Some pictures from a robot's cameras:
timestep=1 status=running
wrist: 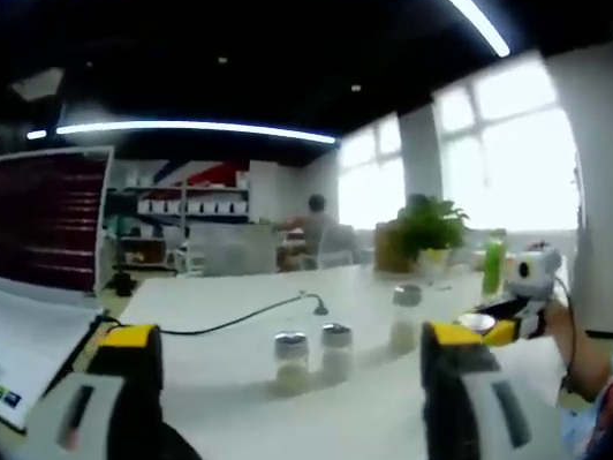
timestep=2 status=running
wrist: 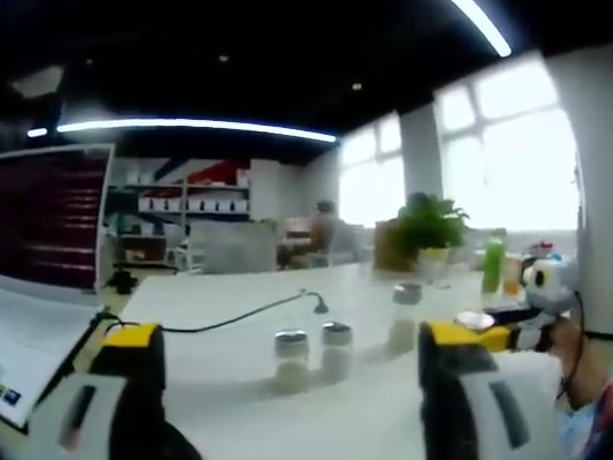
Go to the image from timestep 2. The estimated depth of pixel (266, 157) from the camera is 524 cm.
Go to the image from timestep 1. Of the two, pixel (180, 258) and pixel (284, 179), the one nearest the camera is pixel (180, 258).
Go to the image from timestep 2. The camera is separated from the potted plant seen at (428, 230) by 98 cm.
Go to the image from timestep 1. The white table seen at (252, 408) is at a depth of 25 cm.
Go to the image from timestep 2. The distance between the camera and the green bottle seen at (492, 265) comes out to 64 cm.
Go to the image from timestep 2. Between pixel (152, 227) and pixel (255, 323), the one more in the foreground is pixel (255, 323).
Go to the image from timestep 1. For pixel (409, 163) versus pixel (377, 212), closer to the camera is pixel (409, 163).
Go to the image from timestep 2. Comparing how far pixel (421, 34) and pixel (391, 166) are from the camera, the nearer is pixel (421, 34).
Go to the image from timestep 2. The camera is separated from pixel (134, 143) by 396 cm.
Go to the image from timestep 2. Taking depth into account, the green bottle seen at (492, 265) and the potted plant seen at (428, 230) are 38 cm apart.
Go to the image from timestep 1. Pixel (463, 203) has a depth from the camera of 225 cm.
